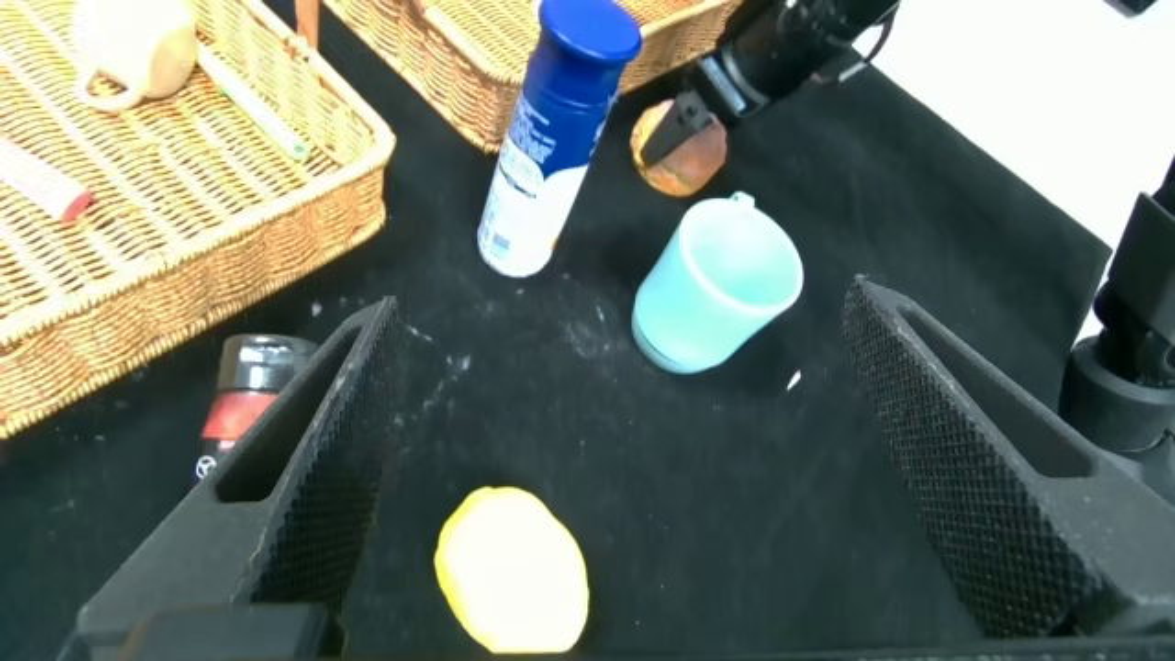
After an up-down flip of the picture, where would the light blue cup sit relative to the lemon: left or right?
right
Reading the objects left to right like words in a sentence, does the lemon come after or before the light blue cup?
before
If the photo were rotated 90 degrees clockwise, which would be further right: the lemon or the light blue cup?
the light blue cup
